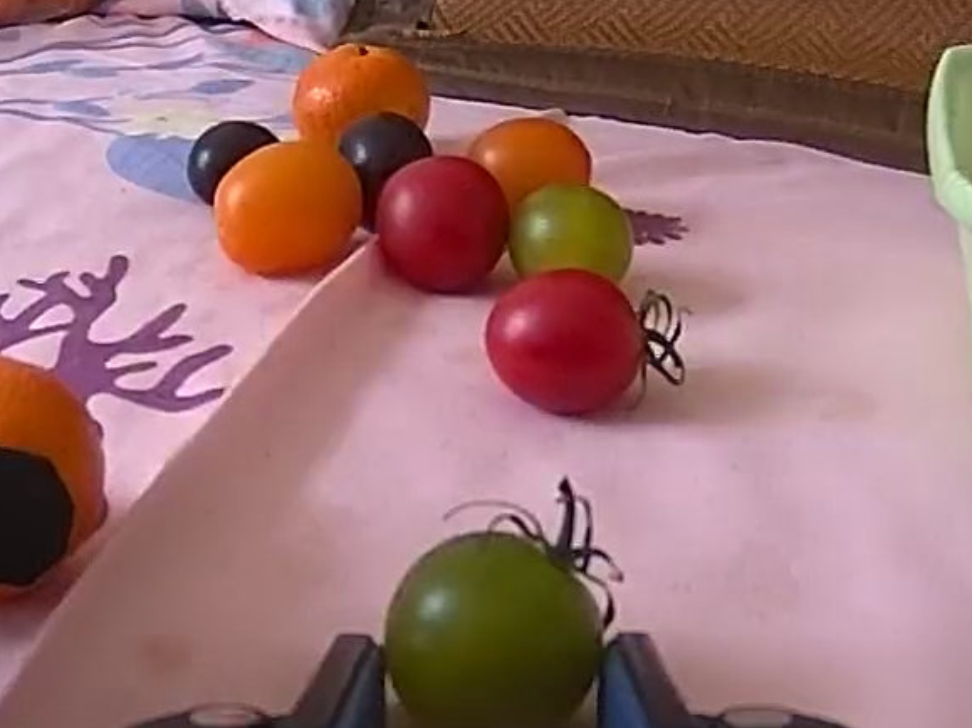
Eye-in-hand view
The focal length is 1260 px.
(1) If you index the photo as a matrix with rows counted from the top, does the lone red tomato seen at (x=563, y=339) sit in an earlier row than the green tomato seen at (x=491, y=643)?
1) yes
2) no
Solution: 1
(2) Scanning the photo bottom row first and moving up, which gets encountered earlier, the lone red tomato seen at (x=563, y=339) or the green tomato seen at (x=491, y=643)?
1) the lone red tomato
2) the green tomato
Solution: 2
